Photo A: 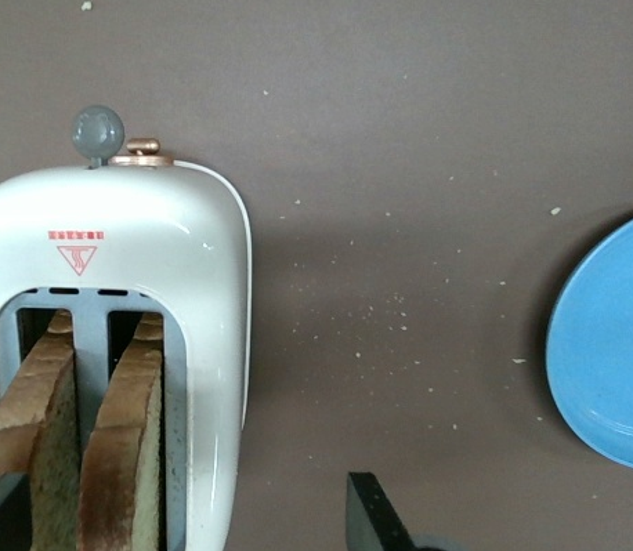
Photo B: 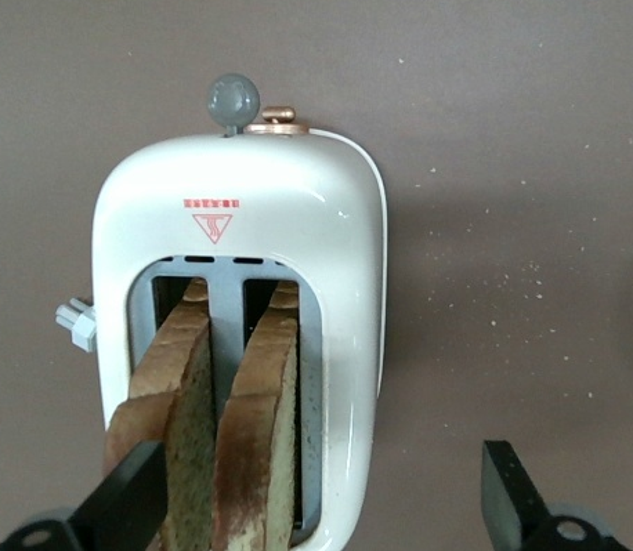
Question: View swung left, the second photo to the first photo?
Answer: no

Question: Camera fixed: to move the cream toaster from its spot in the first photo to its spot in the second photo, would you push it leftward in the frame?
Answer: no

